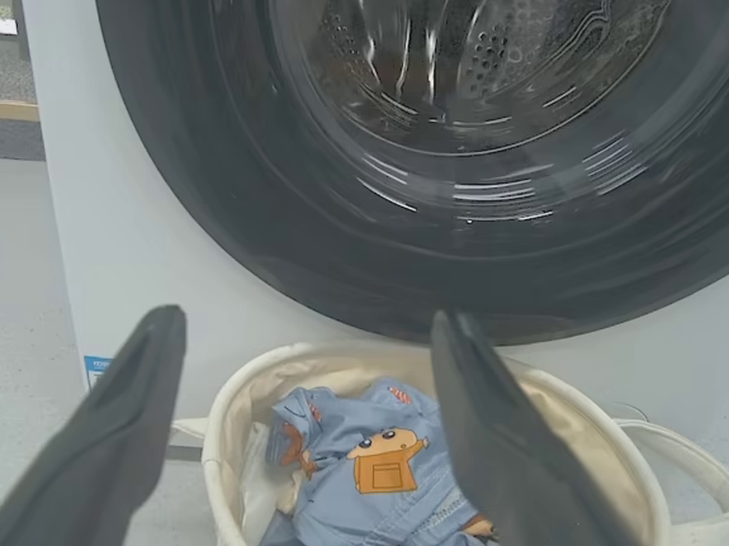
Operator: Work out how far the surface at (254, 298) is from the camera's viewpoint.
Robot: Somewhere near 0.502 metres.
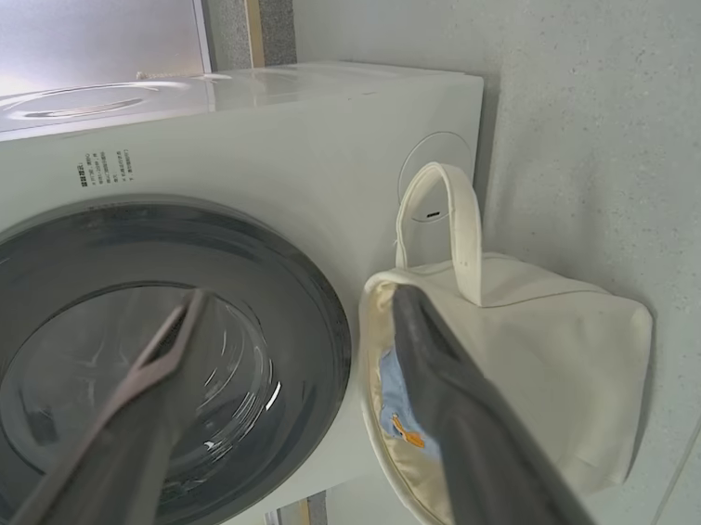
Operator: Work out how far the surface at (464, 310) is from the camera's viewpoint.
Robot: Somewhere near 0.421 metres.
